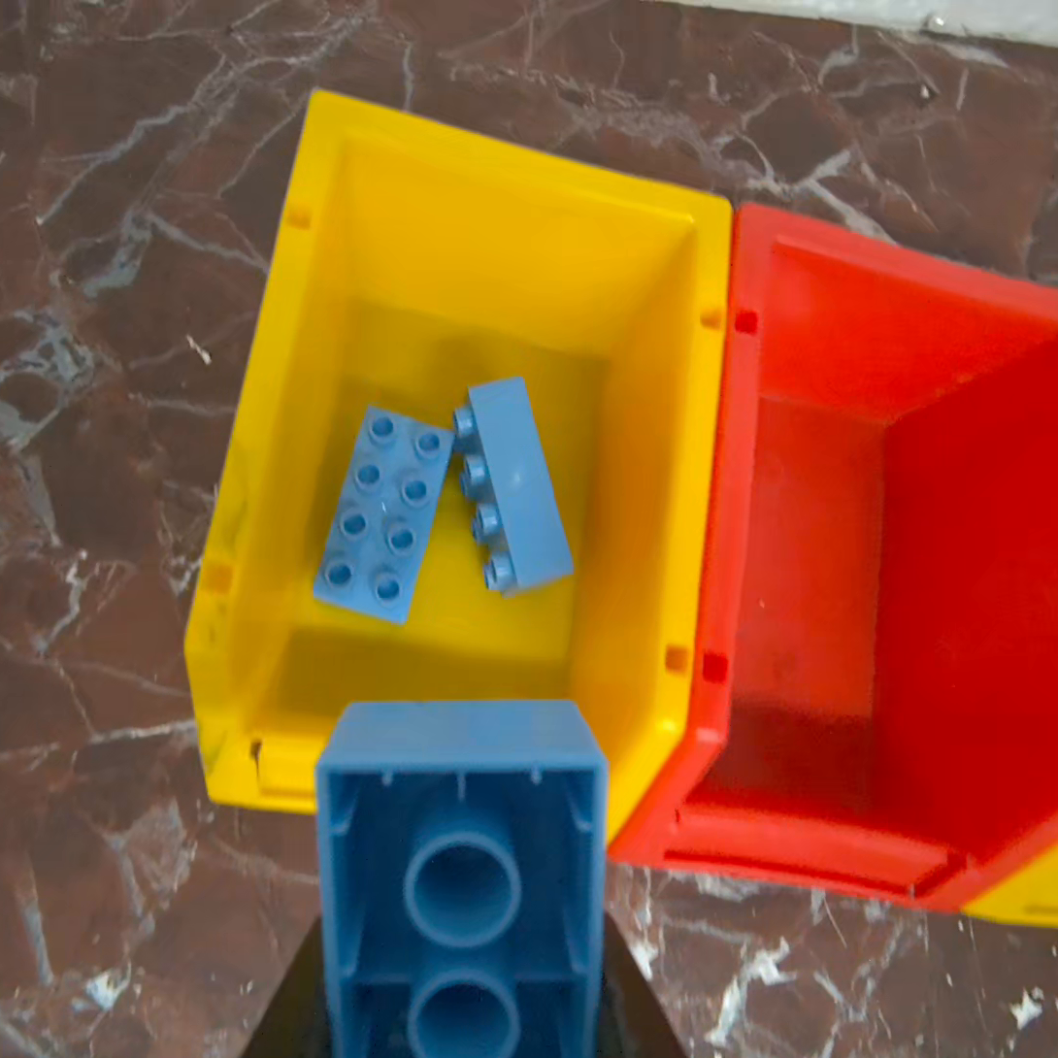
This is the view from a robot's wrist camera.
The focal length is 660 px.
How much jaw opening does the blue brick near (375, 540) require? Answer: Side to side, the width of the blue brick near (375, 540) is about 3.1 centimeters.
Can you tell how far the yellow bin near (472, 260) is from the camera? Answer: The distance between the lens and the yellow bin near (472, 260) is 21.4 centimeters.
distance camera the blue brick near (375, 540) Answer: Seen from the camera, the blue brick near (375, 540) lies at a depth of 21.5 centimeters.
Identify whichever of the light blue lego near (459, 794) and the red bin near (892, 754) lies farther from the camera. Answer: In this photo, of the light blue lego near (459, 794) and the red bin near (892, 754), the more distant one is the red bin.
